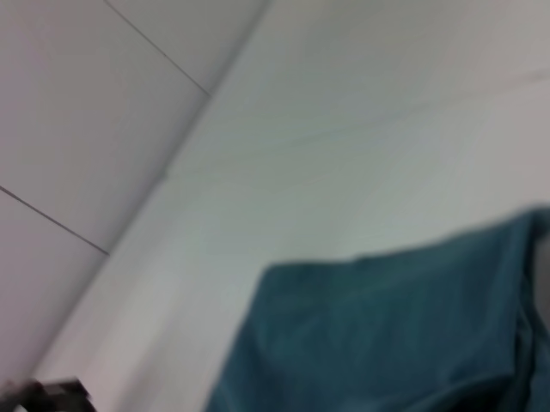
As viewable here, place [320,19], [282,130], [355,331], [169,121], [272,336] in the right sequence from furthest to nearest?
[169,121] → [320,19] → [282,130] → [272,336] → [355,331]

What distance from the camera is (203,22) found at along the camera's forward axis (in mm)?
1108

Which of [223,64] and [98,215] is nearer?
[98,215]

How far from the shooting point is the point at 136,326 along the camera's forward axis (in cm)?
69.3

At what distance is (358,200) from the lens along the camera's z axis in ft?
1.664

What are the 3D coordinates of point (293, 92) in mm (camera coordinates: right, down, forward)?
(20, -178, 797)

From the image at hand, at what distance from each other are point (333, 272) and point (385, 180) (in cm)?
10.6

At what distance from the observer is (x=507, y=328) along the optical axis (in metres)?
0.312

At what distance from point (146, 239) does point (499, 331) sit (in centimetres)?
65.9

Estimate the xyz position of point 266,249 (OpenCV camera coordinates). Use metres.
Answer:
(-0.015, 0.045, 0.574)

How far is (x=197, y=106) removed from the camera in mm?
1100

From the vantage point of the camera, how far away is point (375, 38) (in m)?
0.703

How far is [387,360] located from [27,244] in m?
0.737

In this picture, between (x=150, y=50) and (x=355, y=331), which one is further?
(x=150, y=50)

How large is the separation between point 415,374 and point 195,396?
247 mm

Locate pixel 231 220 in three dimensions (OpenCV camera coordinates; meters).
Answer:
(-0.064, 0.015, 0.682)

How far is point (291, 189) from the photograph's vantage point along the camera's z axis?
0.617m

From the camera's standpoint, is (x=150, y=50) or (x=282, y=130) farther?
(x=150, y=50)

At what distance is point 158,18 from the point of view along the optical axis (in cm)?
104.5

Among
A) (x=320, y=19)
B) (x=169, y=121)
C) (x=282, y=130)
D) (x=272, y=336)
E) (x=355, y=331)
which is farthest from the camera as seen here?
(x=169, y=121)

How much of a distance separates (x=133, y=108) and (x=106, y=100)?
0.177 feet

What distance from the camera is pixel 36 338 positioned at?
0.899 m

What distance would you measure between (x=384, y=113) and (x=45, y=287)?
666 mm
